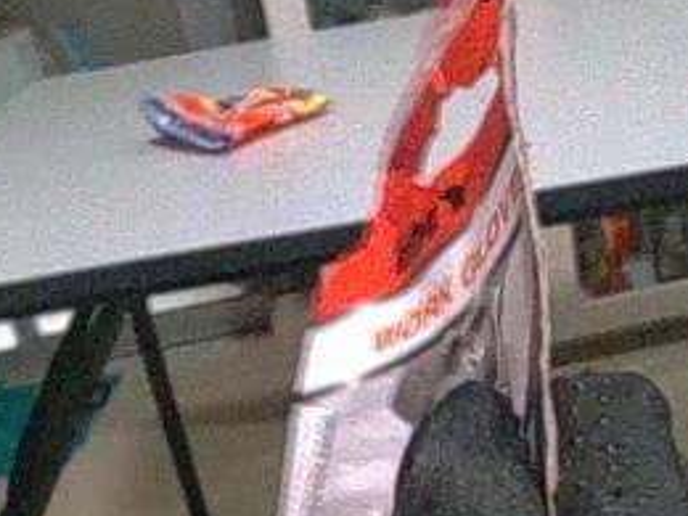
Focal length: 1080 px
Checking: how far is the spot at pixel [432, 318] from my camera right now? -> Around 13.6 cm.
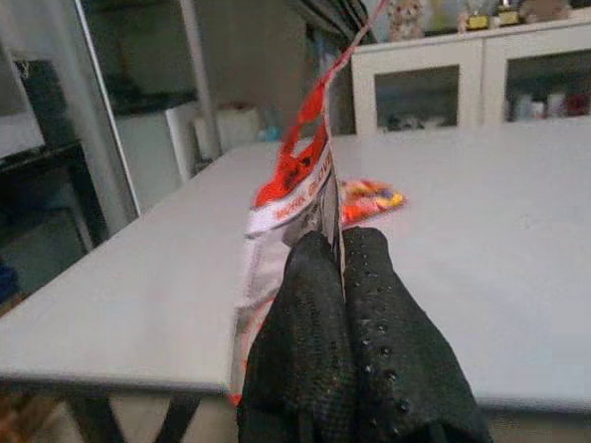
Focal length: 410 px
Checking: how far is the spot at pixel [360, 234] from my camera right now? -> Around 9.2 cm.
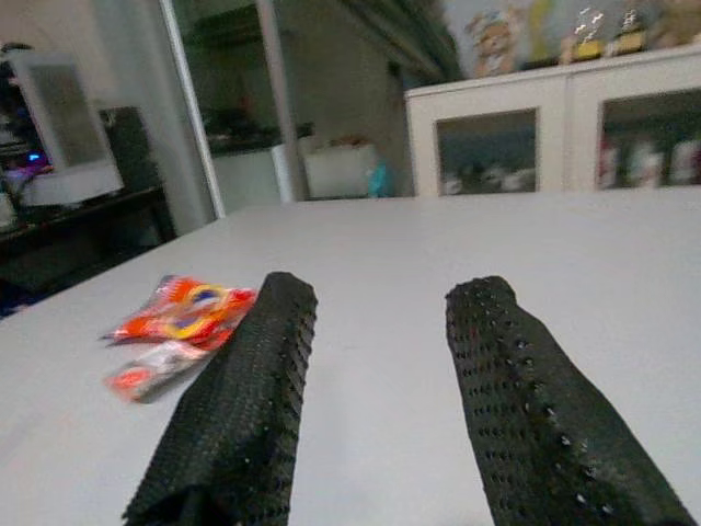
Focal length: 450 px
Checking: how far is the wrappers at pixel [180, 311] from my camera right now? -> Around 45.5 cm.
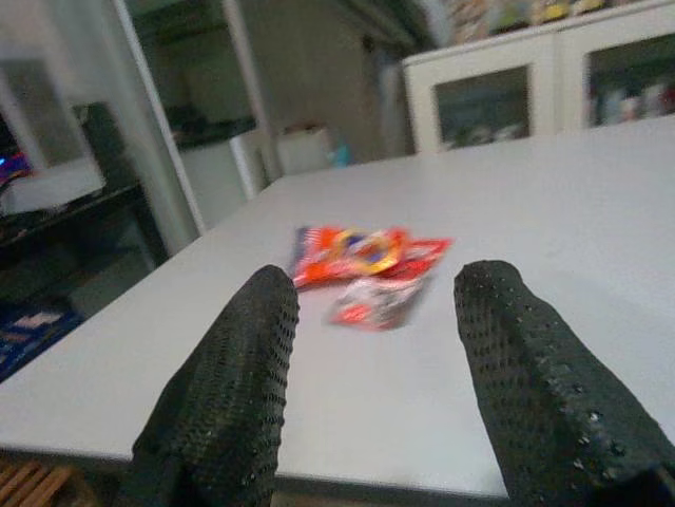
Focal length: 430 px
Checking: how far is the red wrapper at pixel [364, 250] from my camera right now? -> Around 43.0 cm.
